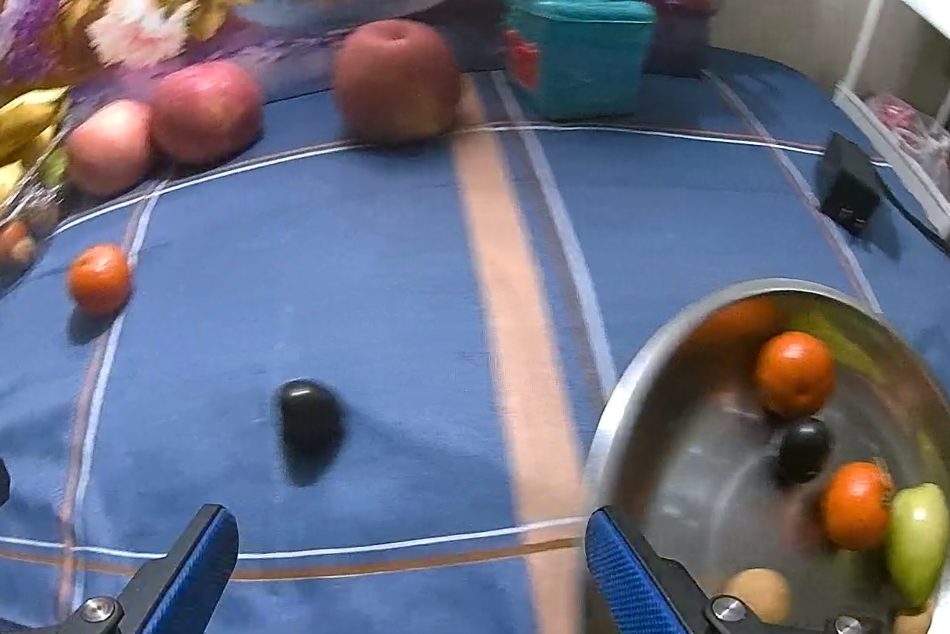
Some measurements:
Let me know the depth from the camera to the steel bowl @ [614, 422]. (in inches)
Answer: approximately 5.6 inches
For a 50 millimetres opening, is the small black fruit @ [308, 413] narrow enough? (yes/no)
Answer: yes
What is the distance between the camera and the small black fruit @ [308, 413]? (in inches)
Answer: approximately 6.7 inches
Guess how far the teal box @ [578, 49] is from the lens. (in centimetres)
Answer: approximately 21.6 centimetres
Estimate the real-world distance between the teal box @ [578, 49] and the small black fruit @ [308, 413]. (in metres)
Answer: approximately 0.246 metres
